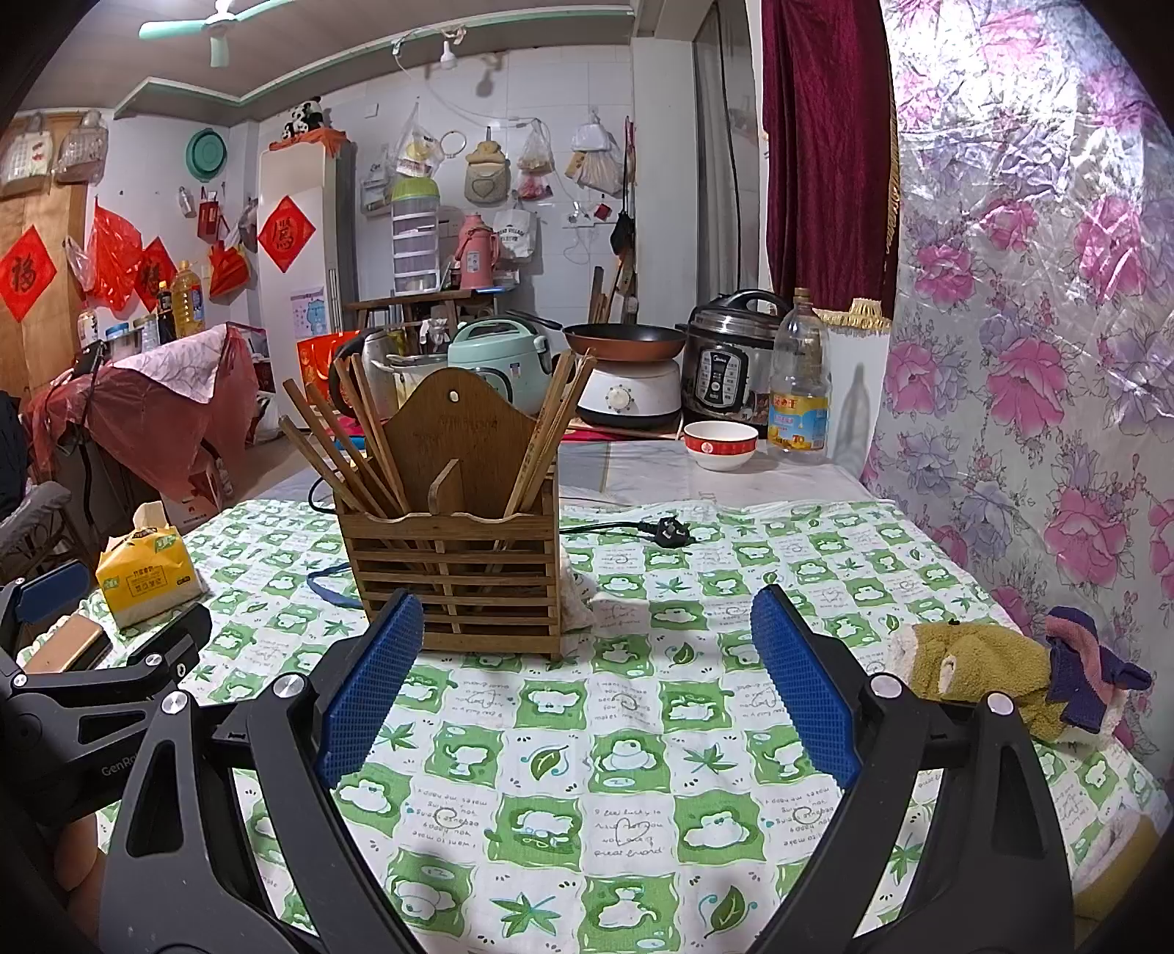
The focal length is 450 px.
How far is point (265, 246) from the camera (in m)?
1.842
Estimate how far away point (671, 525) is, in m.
0.462
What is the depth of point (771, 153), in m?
0.833
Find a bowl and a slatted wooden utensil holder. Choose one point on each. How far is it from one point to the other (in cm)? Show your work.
Bowl: pixel (719, 445), depth: about 65.8 cm
Slatted wooden utensil holder: pixel (475, 610), depth: about 29.1 cm
Gap in the image plane: about 30.5 cm
Depth gap = 65.8 - 29.1 = 36.7 cm
Total distance = sqrt(gap in the image plane^2 + depth gap^2) = sqrt(30.5^2 + 36.7^2) = 47.7 cm
